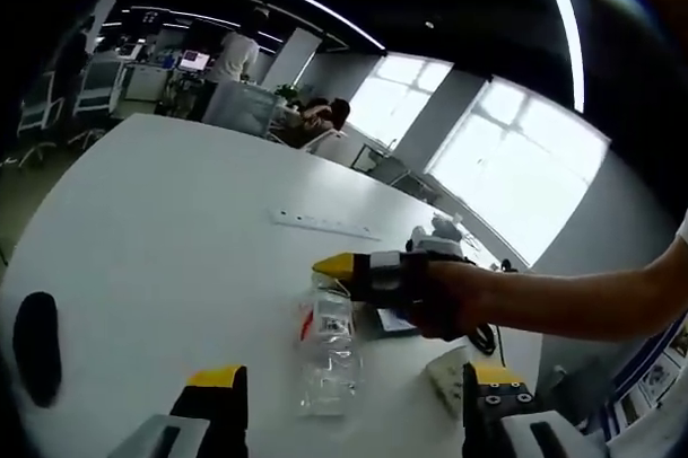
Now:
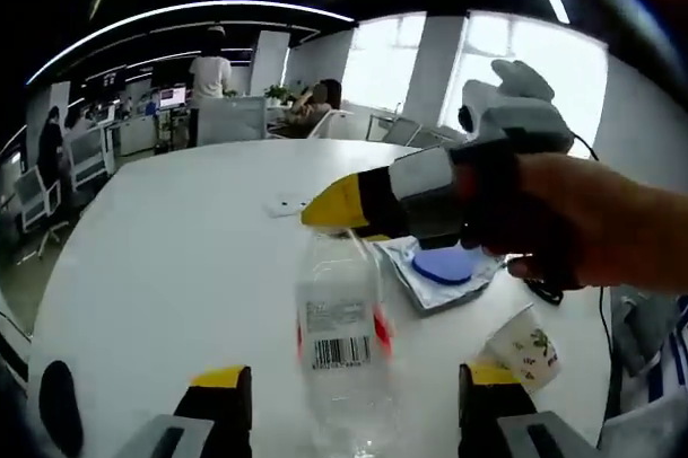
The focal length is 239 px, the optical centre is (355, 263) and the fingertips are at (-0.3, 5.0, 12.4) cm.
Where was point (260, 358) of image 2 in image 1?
[252, 344]
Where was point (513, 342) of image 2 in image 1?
[448, 368]
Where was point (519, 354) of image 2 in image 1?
[450, 379]
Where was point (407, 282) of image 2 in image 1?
[374, 308]
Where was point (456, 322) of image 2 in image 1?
[404, 346]
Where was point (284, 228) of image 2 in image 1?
[281, 236]
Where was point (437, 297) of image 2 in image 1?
[394, 324]
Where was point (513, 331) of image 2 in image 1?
[449, 360]
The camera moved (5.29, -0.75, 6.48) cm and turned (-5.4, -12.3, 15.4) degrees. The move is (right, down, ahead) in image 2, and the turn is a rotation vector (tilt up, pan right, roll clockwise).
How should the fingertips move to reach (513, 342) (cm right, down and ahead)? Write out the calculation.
Same point in image 1: (448, 368)
Lens distortion: too large to triangulate
Estimated depth ≈ 18.9 cm
Right of the camera ≈ 15.7 cm
Down from the camera ≈ 7.8 cm
Offset = (right, down, depth) − fingertips = (15.7, 7.8, 18.9) − (-0.3, 5.0, 12.4) = (16.0, 2.8, 6.5) cm
Is that point where the fingertips would close? no
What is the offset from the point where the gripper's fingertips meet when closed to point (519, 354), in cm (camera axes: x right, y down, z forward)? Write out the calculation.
Same point in image 1: (450, 379)
Lens distortion: too large to triangulate
Estimated depth ≈ 18.2 cm
Right of the camera ≈ 16.2 cm
Down from the camera ≈ 9.0 cm
Offset = (right, down, depth) − fingertips = (16.2, 9.0, 18.2) − (-0.3, 5.0, 12.4) = (16.5, 4.0, 5.8) cm
Is that point where the fingertips would close? no
